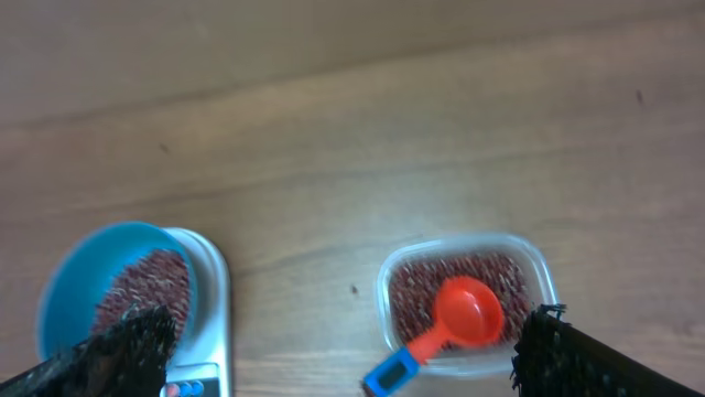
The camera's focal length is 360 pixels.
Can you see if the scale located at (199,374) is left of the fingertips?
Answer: yes
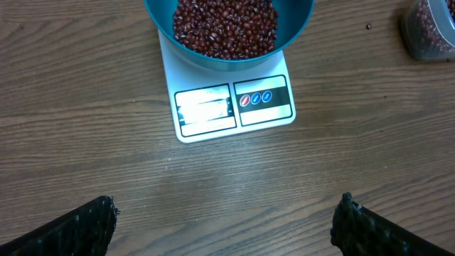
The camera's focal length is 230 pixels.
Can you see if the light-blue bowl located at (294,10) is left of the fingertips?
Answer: no
